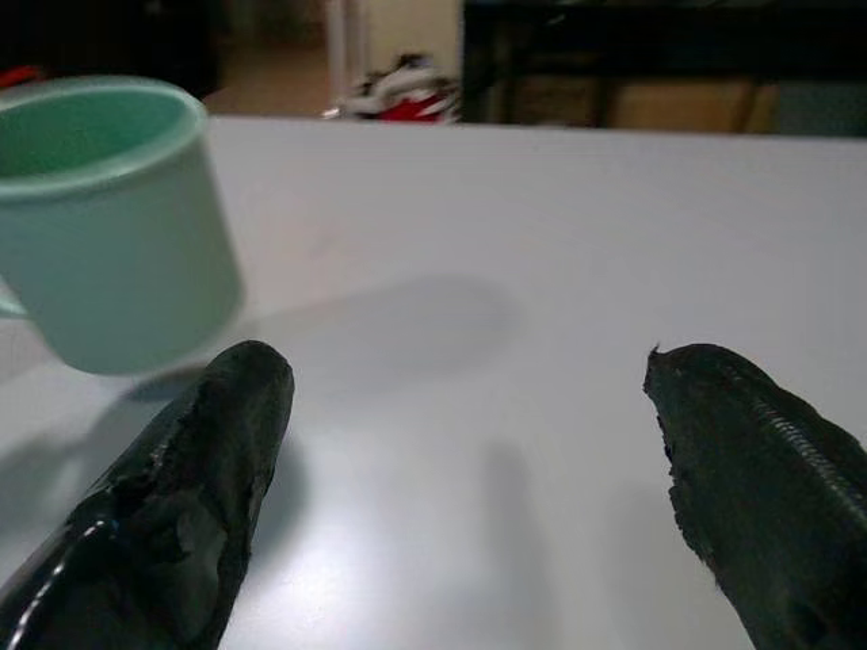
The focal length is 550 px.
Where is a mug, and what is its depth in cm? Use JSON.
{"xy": [110, 224], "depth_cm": 17.5}
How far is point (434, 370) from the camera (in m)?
0.268
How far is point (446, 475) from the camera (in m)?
0.218
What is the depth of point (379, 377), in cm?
26.5
